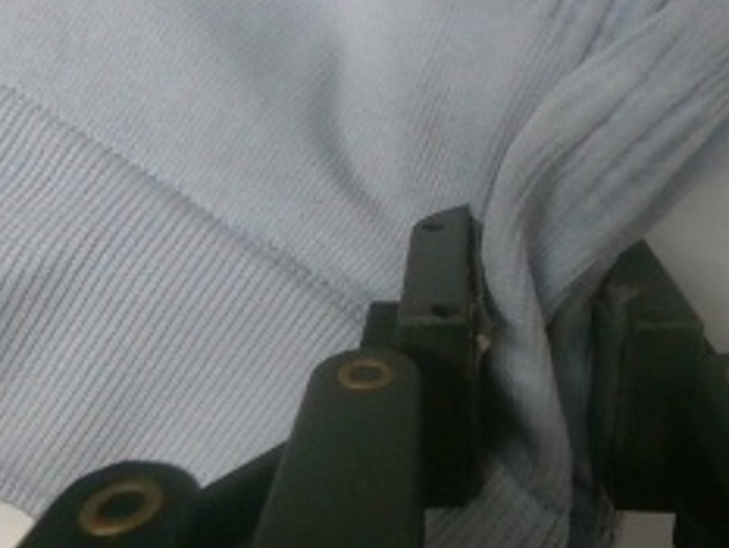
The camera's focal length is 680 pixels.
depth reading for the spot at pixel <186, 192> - 0.122 m
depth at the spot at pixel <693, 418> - 0.065 m
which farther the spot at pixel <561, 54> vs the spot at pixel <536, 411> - The spot at pixel <561, 54>
